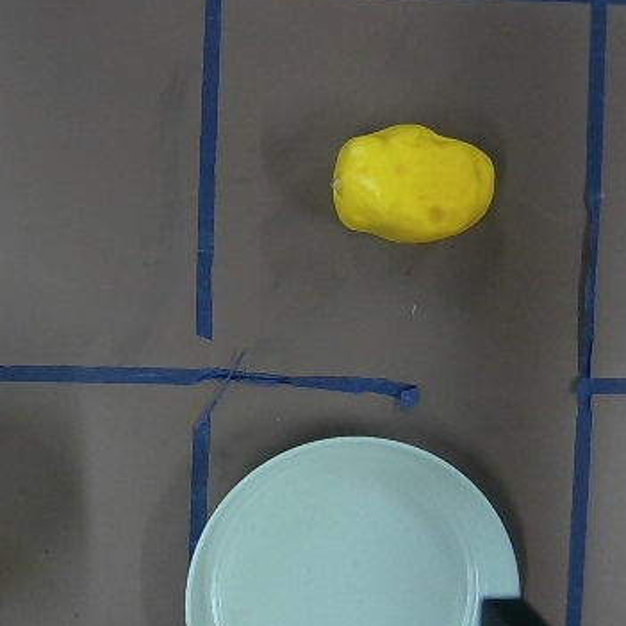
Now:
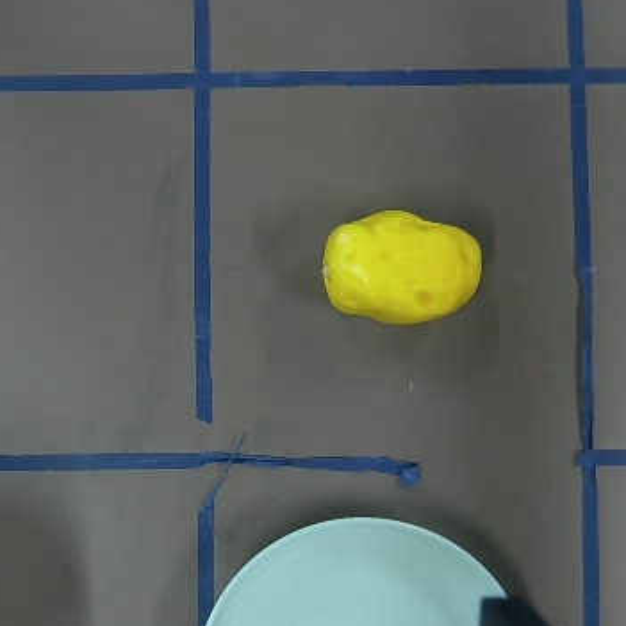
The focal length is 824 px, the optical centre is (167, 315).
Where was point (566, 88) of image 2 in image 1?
[587, 7]
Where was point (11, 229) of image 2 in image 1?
[9, 130]
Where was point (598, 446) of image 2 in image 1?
[595, 375]
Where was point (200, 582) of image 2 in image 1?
[193, 498]
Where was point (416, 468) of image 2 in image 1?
[414, 390]
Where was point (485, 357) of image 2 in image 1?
[490, 281]
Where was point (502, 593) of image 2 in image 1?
[494, 515]
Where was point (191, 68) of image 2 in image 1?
out of view
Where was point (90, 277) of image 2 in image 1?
[90, 184]
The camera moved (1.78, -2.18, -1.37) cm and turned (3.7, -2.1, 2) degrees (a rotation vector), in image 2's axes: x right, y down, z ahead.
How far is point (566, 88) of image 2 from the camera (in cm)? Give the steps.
Same point in image 1: (587, 7)
Lens distortion: small
Without the rotation = (587, 7) rotated by (-3.7, 2.1, -2) degrees = (606, 46)
Parallax in y = 46 − 88 = -42 px
Pixels from centre = 46 − 315 = -269 px
Depth = (focal length × move down − pixels from centre × move ahead) ÷ parallax = (824 × (-2.18) − (-269) × (-1.37)) ÷ (-42) = (-1796.32 − 368.53) ÷ (-42) = -2164.85 ÷ (-42) = 51.5 cm
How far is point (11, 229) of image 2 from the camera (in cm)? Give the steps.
Same point in image 1: (9, 130)
Lens distortion: small
Without the rotation = (9, 130) rotated by (-3.7, 2.1, -2) degrees = (37, 191)
Parallax in y = 191 − 229 = -38 px
Pixels from centre = 191 − 315 = -124 px
Depth = (focal length × move down − pixels from centre × move ahead) ÷ parallax = (824 × (-2.18) − (-124) × (-1.37)) ÷ (-38) = (-1796.32 − 169.88) ÷ (-38) = -1966.2 ÷ (-38) = 51.7 cm
